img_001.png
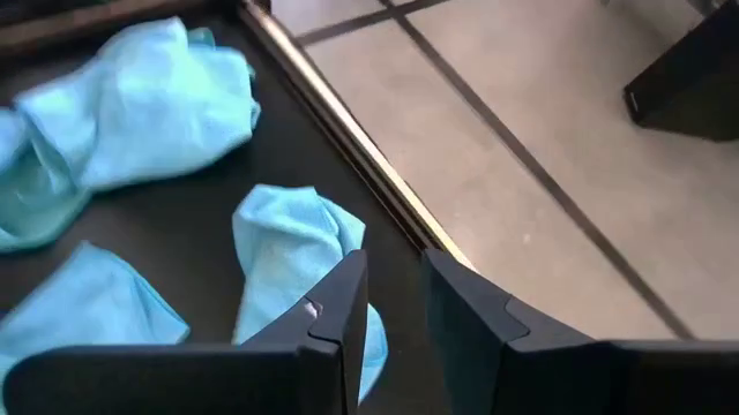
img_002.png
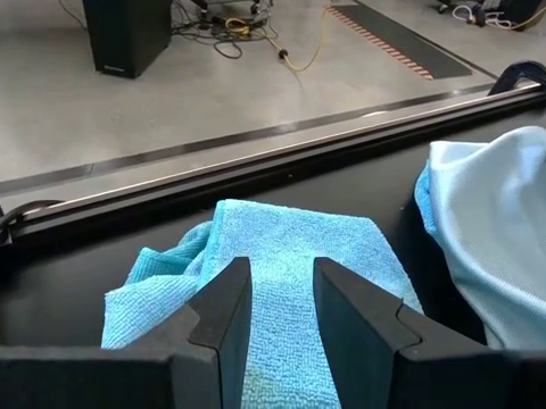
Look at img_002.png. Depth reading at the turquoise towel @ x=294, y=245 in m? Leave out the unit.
0.23
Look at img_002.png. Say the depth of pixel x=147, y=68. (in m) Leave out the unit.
2.18
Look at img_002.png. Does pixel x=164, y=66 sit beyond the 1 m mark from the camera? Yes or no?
yes
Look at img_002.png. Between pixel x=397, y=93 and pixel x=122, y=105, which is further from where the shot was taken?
pixel x=397, y=93
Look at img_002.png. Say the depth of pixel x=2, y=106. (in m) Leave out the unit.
1.73
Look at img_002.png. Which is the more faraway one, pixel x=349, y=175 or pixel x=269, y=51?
pixel x=269, y=51
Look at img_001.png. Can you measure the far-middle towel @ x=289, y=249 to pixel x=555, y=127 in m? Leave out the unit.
1.77
